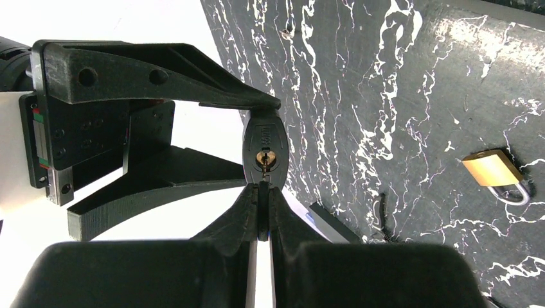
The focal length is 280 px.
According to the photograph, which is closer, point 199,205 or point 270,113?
point 270,113

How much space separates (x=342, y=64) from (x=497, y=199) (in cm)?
22.2

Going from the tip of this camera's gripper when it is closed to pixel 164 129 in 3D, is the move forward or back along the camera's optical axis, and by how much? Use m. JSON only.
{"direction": "forward", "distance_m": 0.060}

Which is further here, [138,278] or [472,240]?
[472,240]

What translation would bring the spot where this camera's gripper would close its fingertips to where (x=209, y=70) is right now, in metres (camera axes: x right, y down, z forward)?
(-0.035, -0.073, 0.030)

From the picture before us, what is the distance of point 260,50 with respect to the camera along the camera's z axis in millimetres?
515

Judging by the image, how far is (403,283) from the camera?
0.102 feet

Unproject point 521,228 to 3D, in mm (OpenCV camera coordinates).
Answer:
(247, 70, 267)

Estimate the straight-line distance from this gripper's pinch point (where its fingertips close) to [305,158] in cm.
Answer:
50.4

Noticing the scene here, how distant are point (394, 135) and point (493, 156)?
0.118 metres

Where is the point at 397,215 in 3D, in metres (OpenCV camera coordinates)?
(0.209, 0.096, 0.445)

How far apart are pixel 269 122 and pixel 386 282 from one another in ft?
0.456

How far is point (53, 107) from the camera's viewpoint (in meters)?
0.120

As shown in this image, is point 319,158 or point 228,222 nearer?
point 228,222

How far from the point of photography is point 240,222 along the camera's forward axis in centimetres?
9.1

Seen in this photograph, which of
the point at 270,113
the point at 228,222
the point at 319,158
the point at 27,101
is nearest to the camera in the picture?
the point at 228,222

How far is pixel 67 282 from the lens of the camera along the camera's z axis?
31mm

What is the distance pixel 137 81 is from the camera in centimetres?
13.4

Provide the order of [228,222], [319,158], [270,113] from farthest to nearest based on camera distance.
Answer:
[319,158] > [270,113] > [228,222]

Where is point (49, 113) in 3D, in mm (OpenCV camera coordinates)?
(-95, -19, 119)

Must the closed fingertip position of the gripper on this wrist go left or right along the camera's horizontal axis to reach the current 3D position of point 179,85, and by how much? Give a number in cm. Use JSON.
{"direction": "left", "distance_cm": 4.4}

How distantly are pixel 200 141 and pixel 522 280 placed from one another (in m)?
0.818

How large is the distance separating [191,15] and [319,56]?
427 mm

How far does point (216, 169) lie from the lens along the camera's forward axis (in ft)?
0.665

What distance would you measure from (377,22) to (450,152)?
0.153 meters

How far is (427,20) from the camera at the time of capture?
9.01 inches

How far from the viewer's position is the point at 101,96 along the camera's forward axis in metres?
0.123
